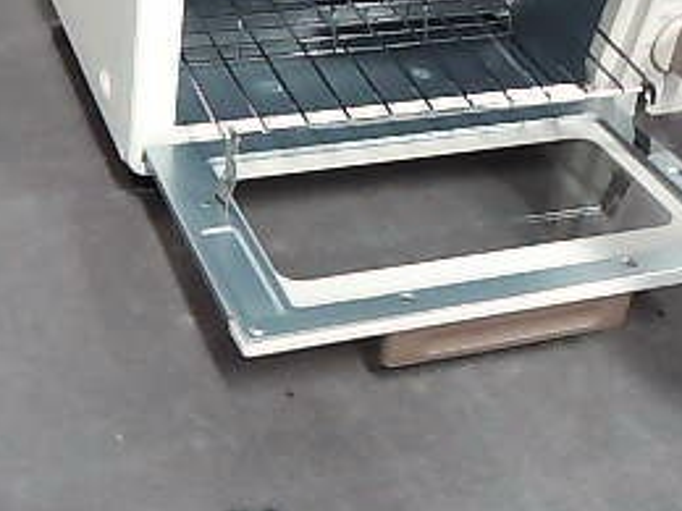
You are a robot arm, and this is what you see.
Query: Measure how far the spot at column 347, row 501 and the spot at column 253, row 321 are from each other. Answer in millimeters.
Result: 89 millimeters
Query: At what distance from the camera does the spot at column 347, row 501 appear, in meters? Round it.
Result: 0.51 meters
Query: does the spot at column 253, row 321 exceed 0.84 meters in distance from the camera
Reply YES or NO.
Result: NO
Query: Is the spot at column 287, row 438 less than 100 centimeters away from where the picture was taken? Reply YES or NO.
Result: YES
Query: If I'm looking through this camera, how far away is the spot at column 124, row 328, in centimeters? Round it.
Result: 57 centimeters
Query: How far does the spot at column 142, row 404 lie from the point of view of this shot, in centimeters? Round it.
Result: 53 centimeters
